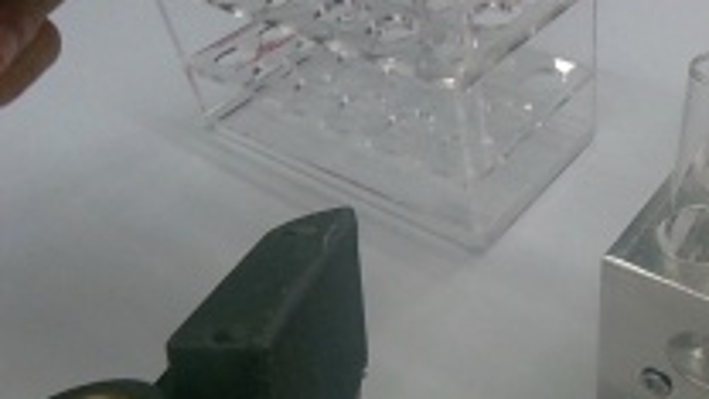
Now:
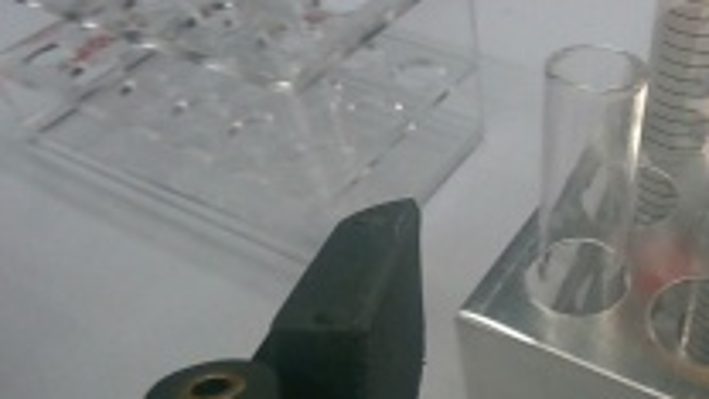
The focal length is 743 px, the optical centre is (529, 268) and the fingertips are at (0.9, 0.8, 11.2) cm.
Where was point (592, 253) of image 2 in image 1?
[708, 217]
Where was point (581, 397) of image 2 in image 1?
[698, 327]
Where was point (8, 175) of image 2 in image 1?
[190, 155]
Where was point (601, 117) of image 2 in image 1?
out of view
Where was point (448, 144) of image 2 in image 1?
[564, 142]
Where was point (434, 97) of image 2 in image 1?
[557, 100]
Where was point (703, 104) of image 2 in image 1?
out of view
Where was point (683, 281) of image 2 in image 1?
out of view
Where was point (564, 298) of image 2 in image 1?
[686, 249]
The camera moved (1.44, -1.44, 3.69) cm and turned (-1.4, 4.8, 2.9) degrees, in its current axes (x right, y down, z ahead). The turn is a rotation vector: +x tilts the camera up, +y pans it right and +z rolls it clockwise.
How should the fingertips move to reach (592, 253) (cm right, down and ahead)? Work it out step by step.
Match in image 1: (708, 217)
Lens distortion: small
Without the rotation = (708, 217) rotated by (1.4, -4.8, -2.9) degrees = (640, 192)
Shift in y = 192 − 253 = -61 px
Pixels from centre = 192 − 268 = -76 px
Depth = (focal length × move down − pixels from centre × move ahead) / shift = (743 × (-1.44) − (-76) × 3.69) / (-61) = (-1069.92 − (-280.44)) / (-61) = -789.48 / (-61) = 12.9 cm
Right of the camera = (x − centre x) × depth / focal length = (592 − 529) × 12.9 / 743 = 1.1 cm
Down from the camera = (y − centre y) × depth / focal length = (253 − 268) × 12.9 / 743 = -0.3 cm
From the fingertips = (right, down, depth) − fingertips = (1.1, -0.3, 12.9) − (0.9, 0.8, 11.2) = (0.2, -1.1, 1.7) cm
Would the fingertips close on that exact spot? no
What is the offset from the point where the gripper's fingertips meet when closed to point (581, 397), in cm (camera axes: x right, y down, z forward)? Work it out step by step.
Match in image 1: (698, 327)
Lens distortion: small
Without the rotation = (698, 327) rotated by (1.4, -4.8, -2.9) degrees = (636, 301)
Shift in y = 301 − 397 = -96 px
Pixels from centre = 301 − 268 = 33 px
Depth = (focal length × move down − pixels from centre × move ahead) / shift = (743 × (-1.44) − 33 × 3.69) / (-96) = (-1069.92 − 121.77) / (-96) = -1191.69 / (-96) = 12.4 cm
Right of the camera = (x − centre x) × depth / focal length = (581 − 529) × 12.4 / 743 = 0.9 cm
Down from the camera = (y − centre y) × depth / focal length = (397 − 268) × 12.4 / 743 = 2.2 cm
From the fingertips = (right, down, depth) − fingertips = (0.9, 2.2, 12.4) − (0.9, 0.8, 11.2) = (0.0, 1.4, 1.2) cm
Would the fingertips close on that exact spot? maybe
